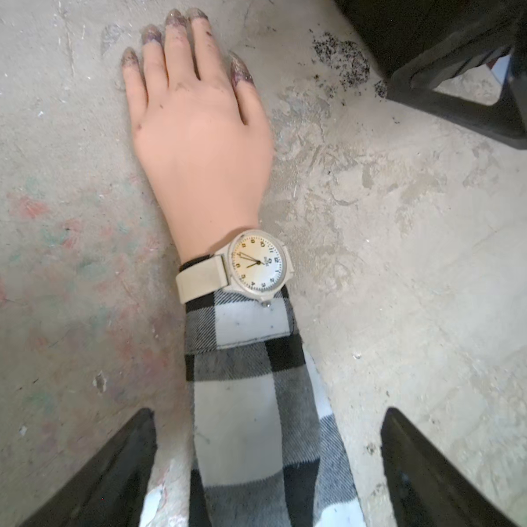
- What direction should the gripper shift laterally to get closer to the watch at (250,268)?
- Left.
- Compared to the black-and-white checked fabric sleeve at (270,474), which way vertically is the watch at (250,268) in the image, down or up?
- Up.
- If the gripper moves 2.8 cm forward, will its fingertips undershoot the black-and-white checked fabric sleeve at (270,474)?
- No.
